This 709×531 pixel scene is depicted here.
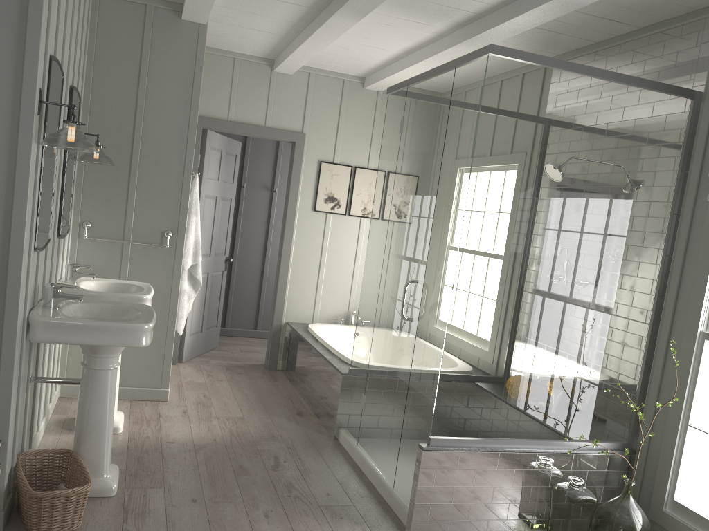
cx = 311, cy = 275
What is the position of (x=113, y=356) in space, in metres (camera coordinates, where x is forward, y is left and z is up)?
(2.96, 0.96, -0.39)

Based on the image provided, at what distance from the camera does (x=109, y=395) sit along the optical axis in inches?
118

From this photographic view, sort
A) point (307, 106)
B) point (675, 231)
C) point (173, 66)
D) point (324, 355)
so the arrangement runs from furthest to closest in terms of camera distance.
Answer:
point (307, 106), point (324, 355), point (173, 66), point (675, 231)

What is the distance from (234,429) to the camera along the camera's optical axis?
13.5 ft

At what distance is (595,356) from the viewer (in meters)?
3.16

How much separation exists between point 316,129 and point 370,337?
244cm

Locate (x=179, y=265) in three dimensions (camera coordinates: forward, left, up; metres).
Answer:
(4.38, 0.94, 0.07)

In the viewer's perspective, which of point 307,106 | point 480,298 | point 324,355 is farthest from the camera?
point 307,106

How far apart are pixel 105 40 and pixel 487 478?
3558 mm

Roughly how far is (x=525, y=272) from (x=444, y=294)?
412 mm

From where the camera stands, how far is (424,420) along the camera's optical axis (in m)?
3.04

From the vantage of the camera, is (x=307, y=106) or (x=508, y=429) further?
(x=307, y=106)

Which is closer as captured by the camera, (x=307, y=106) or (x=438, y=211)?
(x=438, y=211)

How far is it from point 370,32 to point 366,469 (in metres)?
2.90

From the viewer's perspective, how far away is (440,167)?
10.3ft

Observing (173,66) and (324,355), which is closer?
(173,66)

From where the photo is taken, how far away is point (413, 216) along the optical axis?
11.1ft

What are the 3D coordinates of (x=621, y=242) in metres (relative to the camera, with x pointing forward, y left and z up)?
(3.11, -1.58, 0.17)

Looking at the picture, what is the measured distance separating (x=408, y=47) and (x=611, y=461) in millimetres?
3058

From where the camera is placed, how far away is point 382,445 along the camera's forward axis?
3.50 m

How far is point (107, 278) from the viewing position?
4261 millimetres

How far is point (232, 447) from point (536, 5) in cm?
302

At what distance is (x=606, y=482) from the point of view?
3.24 meters
